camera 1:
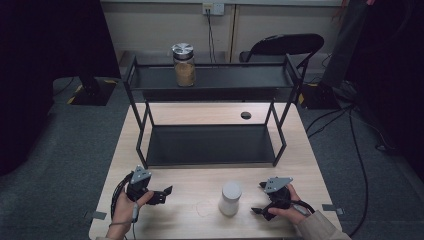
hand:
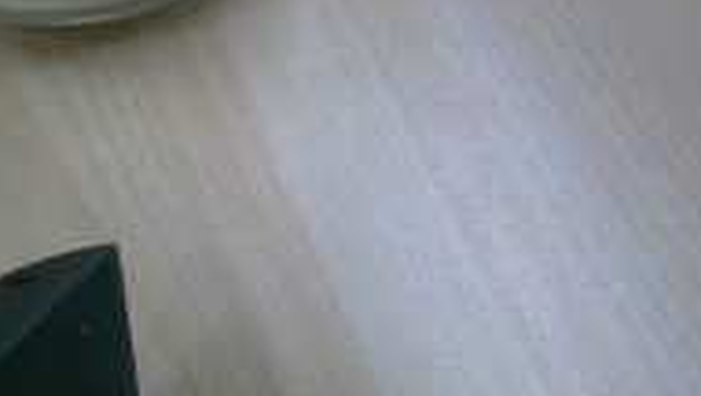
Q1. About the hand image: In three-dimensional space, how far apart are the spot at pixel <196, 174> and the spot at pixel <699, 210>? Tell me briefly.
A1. About 93 mm apart.

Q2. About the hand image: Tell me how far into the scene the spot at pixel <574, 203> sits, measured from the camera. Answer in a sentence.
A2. It's roughly 142 mm from the lens.

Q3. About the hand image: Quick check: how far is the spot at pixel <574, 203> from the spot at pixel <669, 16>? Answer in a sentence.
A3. It's about 51 mm.

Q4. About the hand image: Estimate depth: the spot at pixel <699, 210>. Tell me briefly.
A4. 139 mm from the camera.

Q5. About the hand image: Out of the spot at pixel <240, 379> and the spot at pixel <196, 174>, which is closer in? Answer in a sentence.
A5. The spot at pixel <240, 379> is closest.

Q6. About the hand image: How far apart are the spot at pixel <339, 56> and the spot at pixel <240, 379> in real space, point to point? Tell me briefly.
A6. Roughly 68 mm in a straight line.

